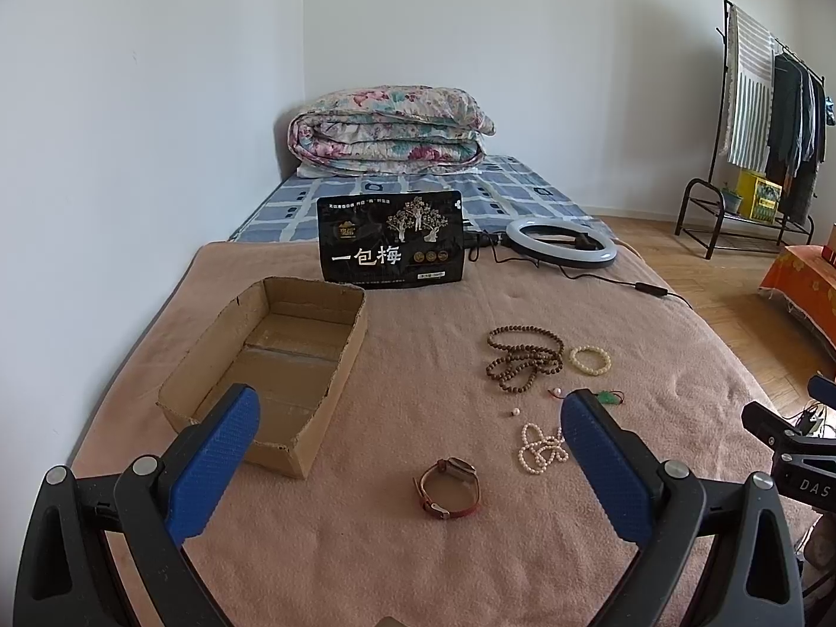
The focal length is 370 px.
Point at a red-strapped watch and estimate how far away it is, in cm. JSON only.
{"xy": [448, 488], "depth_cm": 30.2}
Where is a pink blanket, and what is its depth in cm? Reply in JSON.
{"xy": [406, 552], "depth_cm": 24.7}
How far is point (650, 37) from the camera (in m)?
1.353
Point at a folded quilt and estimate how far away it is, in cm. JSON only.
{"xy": [388, 131], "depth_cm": 122.2}
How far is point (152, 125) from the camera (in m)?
0.468
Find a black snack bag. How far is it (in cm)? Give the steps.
Location: (392, 241)
Endpoints: (318, 244), (464, 237)
Size in the image = sqrt((464 - 318)^2 + (244 - 237)^2) = 146 px
True size: about 23.9 cm
Depth = focal length * true size / size in the image = 370 * 23.9 / 146 = 60.6 cm
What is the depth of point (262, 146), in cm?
105.0
